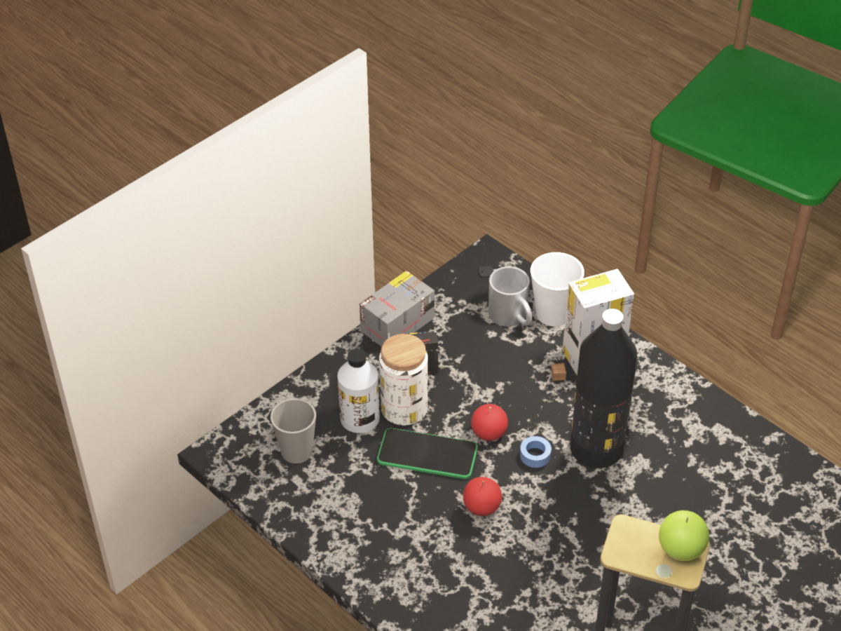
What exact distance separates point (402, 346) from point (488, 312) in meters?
0.297

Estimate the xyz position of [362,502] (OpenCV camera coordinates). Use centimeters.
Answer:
(-9.2, 29.8, 248.0)

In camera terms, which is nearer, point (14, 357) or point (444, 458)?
point (444, 458)

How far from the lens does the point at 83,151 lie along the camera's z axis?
166.59 inches

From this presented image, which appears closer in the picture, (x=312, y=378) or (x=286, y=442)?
(x=286, y=442)

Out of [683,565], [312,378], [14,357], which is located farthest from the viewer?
[14,357]

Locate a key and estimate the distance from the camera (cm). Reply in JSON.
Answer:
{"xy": [486, 271], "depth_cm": 283.5}

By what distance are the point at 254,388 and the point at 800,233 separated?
1.269 m

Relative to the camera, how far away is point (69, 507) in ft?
11.159

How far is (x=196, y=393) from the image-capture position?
3.079 m

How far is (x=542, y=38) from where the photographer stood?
4573 millimetres

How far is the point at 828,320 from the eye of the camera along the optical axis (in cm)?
378.2

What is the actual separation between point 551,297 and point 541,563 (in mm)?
501

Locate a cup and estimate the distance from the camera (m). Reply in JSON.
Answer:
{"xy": [554, 285], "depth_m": 2.764}

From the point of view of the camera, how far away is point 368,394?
251.7 centimetres

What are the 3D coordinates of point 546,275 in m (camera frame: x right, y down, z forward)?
(0.222, -0.070, 2.747)

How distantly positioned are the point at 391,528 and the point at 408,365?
260 mm

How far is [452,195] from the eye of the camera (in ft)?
13.448

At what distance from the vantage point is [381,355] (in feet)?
8.218
